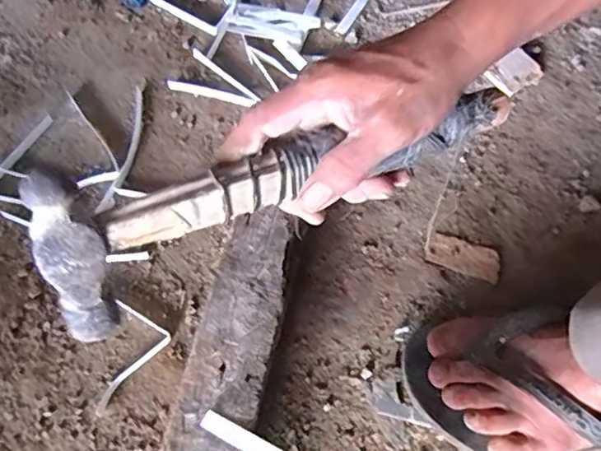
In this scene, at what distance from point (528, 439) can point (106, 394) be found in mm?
331

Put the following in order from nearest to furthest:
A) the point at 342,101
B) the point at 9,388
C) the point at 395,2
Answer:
the point at 342,101 → the point at 9,388 → the point at 395,2

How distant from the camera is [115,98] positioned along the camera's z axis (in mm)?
629

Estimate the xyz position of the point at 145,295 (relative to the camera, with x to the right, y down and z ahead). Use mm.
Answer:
(-139, 62, 530)

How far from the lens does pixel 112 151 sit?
59.4 centimetres

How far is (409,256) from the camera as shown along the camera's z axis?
1.774 feet

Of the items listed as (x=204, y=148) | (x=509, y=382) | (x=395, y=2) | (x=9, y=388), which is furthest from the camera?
(x=395, y=2)

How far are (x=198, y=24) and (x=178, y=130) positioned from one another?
143 millimetres

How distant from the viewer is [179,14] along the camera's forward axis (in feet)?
2.234

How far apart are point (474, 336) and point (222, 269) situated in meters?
0.209

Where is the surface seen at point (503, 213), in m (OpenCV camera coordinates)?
(0.192, -0.011, 0.558)

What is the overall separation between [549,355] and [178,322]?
303 mm

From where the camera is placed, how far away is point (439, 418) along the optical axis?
17.94 inches

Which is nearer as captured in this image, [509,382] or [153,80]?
[509,382]

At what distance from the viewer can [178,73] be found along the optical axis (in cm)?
64.2

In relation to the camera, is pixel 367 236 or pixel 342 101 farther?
pixel 367 236

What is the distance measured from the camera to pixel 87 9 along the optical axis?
0.680 metres

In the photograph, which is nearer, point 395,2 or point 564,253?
point 564,253

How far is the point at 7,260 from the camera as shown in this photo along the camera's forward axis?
542mm

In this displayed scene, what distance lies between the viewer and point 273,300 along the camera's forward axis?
1.535 feet

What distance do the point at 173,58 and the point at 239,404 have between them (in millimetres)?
395

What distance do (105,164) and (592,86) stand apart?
514 millimetres

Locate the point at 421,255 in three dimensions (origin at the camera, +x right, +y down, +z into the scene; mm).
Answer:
(110, 27, 539)
